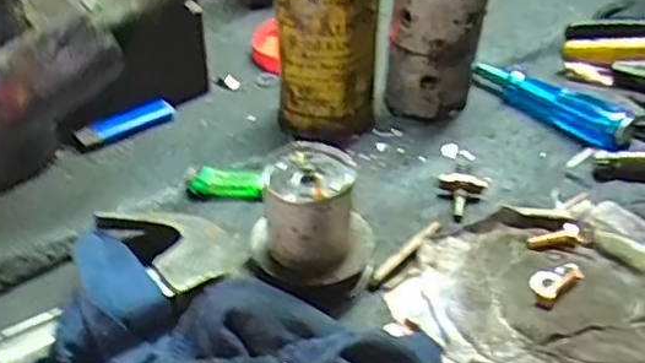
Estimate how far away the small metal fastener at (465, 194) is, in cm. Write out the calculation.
Endpoints: (437, 186), (488, 186)
Physical size ≈ 3.4 cm
Apparent size = 488 − 437 = 51 px
Focal length ≈ 720 px
Depth = focal length × physical size / apparent size = 720 × 3.4 / 51 = 48.0 cm
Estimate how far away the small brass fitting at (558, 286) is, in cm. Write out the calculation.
Endpoints: (537, 304), (578, 266)
Physical size ≈ 3.2 cm
Apparent size = √((578 − 537)² + (304 − 266)²) = 56 px
Depth = focal length × physical size / apparent size = 720 × 3.2 / 56 = 41.1 cm
